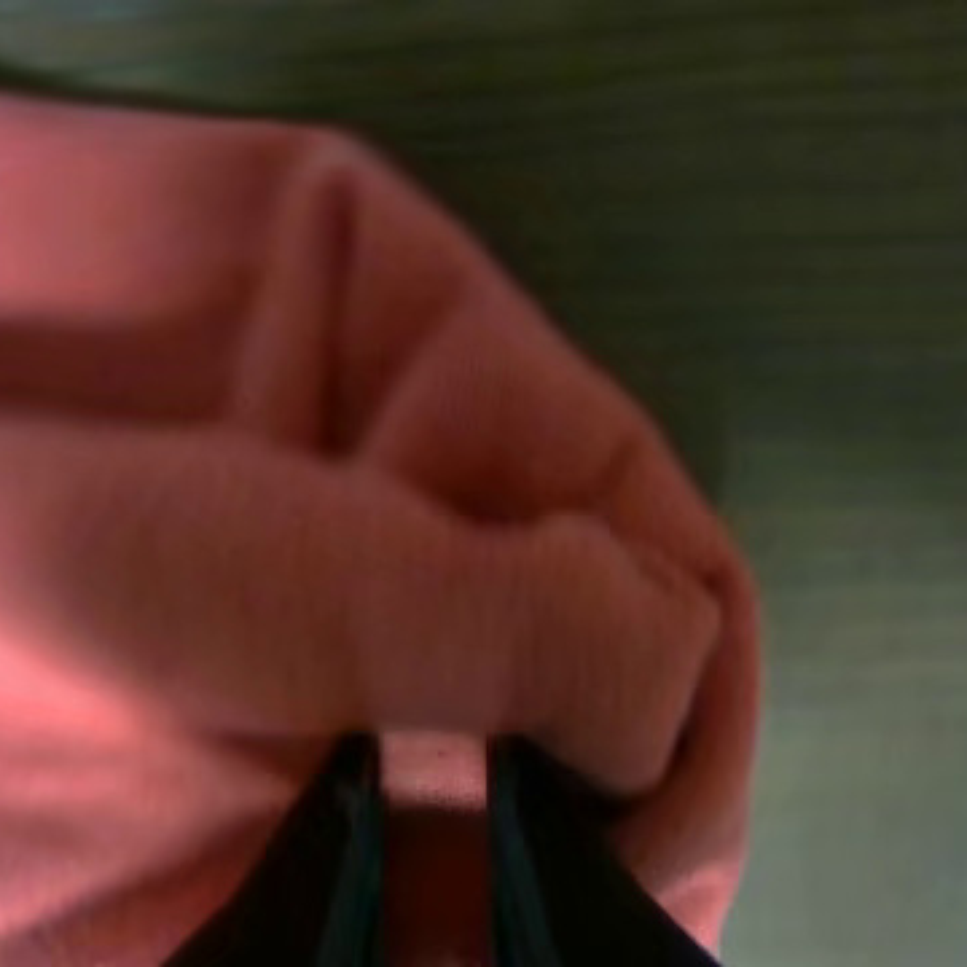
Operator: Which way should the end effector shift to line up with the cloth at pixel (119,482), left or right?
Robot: left
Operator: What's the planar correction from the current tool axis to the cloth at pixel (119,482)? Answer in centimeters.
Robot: 3.4 cm to the left, then 3.1 cm up
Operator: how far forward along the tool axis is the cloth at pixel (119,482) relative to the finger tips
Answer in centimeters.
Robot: 1.4 cm
